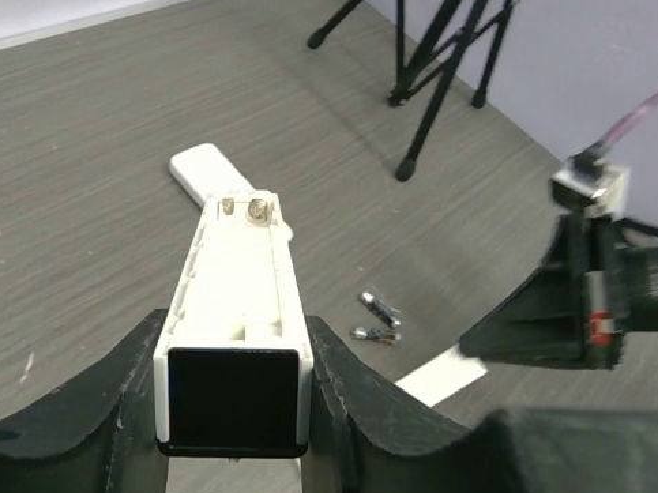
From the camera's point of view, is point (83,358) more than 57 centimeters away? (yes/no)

No.

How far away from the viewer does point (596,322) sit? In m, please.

0.393 meters.

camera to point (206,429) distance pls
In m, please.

0.105 meters.

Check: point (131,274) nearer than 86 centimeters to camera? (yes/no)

Yes.

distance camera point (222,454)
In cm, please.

10.7 centimeters.

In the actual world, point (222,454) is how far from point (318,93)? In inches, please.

25.6 inches.

